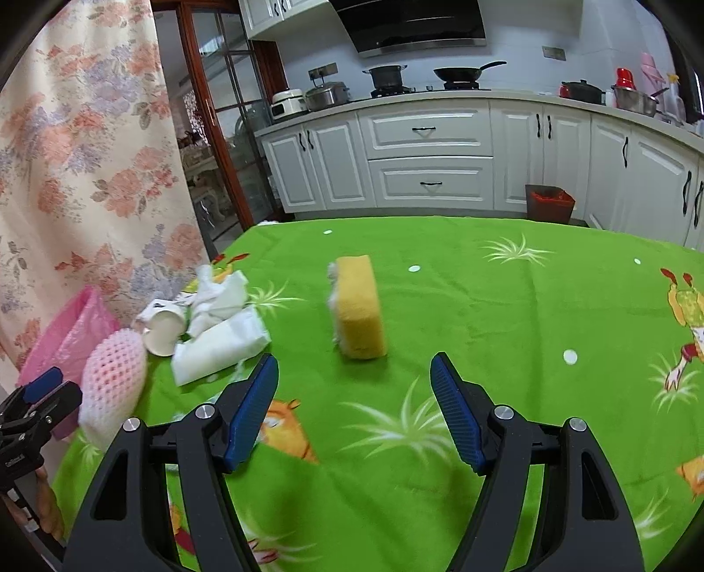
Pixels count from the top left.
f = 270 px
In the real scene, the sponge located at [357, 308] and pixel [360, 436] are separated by 7.5 centimeters, point to point.
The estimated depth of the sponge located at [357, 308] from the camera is 15.6 centimeters.
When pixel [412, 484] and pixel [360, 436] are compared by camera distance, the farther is pixel [360, 436].
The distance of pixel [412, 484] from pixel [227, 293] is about 20.8 centimeters.
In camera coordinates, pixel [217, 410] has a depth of 7.2 centimeters.
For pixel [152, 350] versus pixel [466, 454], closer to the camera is pixel [466, 454].
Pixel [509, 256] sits 23.3 centimeters from the camera.
